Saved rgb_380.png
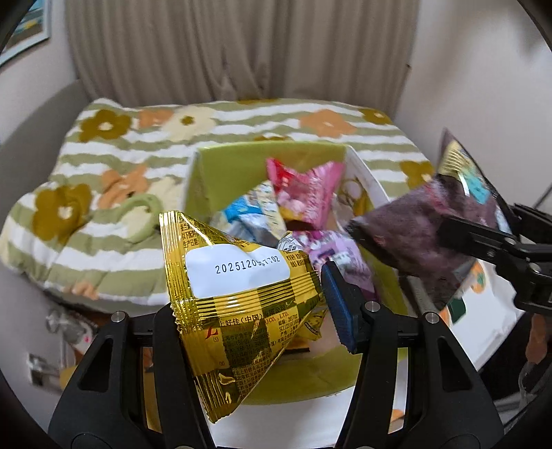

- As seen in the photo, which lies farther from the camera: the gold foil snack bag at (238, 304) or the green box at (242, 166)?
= green box
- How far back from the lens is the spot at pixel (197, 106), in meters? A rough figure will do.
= 0.95
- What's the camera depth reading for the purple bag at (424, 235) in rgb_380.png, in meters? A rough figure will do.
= 0.11
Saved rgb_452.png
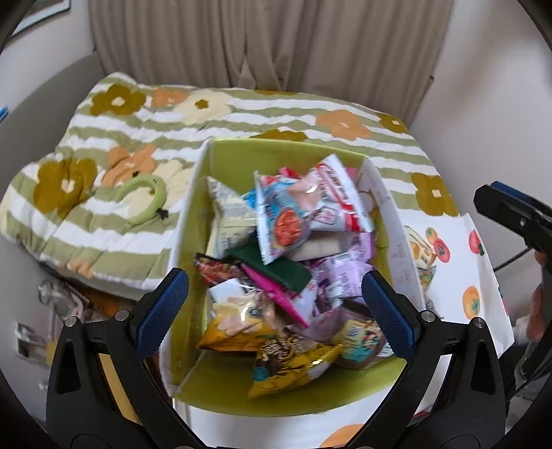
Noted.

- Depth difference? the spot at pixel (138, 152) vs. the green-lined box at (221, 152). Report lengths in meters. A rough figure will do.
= 0.38
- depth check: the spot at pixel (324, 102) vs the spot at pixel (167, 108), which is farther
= spot at pixel (324, 102)
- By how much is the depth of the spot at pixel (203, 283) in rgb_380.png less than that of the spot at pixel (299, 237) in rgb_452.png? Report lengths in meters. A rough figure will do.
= 0.15
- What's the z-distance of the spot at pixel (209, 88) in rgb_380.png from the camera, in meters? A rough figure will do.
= 1.09
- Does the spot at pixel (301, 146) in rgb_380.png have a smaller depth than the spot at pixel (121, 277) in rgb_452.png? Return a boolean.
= true
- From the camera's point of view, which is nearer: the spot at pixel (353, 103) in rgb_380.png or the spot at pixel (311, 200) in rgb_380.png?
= spot at pixel (311, 200) in rgb_380.png
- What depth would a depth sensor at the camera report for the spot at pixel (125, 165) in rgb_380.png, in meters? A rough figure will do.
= 0.70
